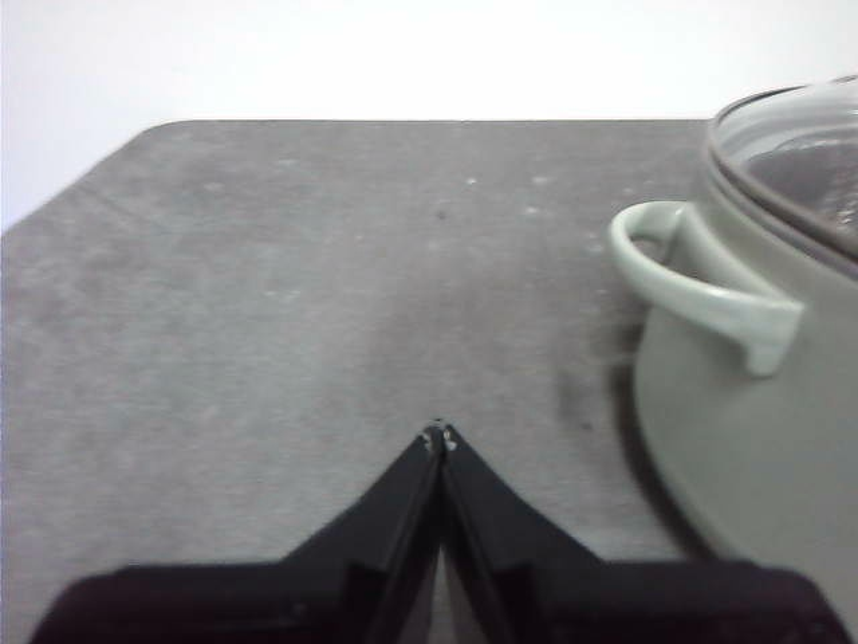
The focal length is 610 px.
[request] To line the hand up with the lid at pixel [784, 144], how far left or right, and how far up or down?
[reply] 15.0 centimeters right / 5.1 centimeters up
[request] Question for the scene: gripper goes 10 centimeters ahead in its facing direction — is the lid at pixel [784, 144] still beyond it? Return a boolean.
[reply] True
